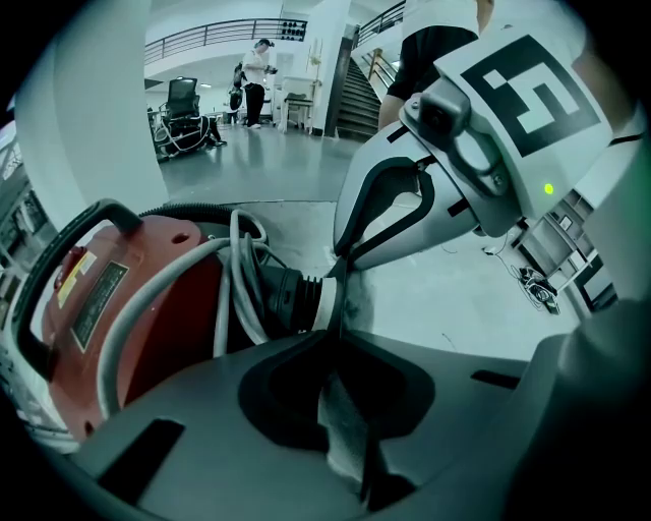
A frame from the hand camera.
the black ribbed hose connector at (290,298) depth from viewpoint (cm) = 11.3
depth reading for the spot at (309,141) (cm) = 122.7
the spot at (242,197) vs the spot at (429,218) closest = spot at (429,218)
camera depth of the spot at (278,133) (cm) = 148.4
depth offset the spot at (205,200) relative to the spot at (253,280) (cm) = 25.3
